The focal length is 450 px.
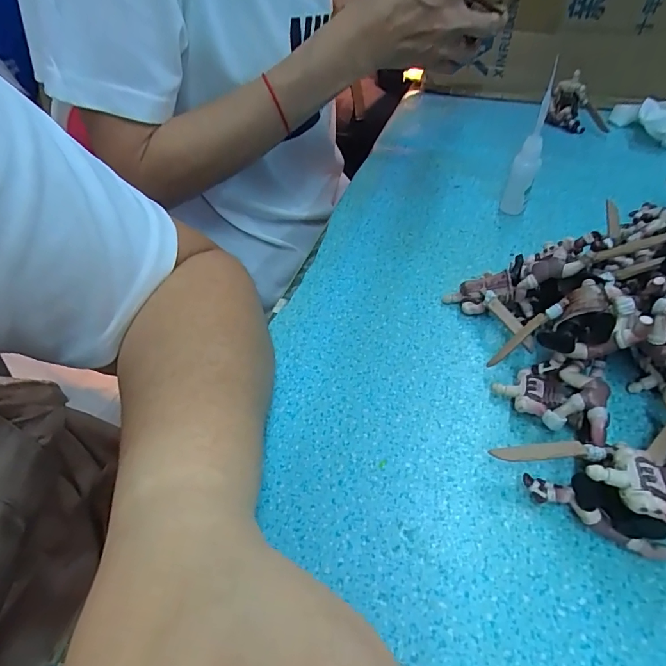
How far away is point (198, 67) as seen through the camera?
1.186 ft

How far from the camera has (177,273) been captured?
253 millimetres

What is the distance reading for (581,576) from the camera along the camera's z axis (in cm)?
20.3

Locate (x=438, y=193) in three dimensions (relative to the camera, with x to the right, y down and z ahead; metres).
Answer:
(0.105, -0.138, 0.444)

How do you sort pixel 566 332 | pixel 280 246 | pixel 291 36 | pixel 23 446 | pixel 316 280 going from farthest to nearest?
1. pixel 280 246
2. pixel 291 36
3. pixel 316 280
4. pixel 566 332
5. pixel 23 446

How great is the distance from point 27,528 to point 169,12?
1.154 ft

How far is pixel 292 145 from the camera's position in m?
0.48

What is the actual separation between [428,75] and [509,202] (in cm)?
29.0

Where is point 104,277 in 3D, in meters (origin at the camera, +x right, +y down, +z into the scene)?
(-0.114, -0.028, 0.224)

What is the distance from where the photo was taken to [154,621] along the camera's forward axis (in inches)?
3.74

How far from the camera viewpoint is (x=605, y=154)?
48.6cm

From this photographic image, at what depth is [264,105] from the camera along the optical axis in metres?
0.36

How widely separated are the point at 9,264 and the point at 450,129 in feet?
1.57

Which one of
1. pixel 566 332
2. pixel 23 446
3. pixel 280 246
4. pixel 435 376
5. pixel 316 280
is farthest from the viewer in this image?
pixel 280 246

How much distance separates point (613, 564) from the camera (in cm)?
20.5

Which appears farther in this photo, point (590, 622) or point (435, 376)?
point (435, 376)

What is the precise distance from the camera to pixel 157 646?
0.09 m

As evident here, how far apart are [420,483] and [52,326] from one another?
0.652 feet

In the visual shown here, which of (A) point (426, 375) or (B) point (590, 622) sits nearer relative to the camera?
(B) point (590, 622)

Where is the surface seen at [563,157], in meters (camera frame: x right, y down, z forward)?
(0.244, -0.185, 0.474)

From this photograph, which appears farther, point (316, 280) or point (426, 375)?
point (316, 280)

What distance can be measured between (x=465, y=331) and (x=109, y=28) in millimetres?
323

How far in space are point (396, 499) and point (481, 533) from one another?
0.04m
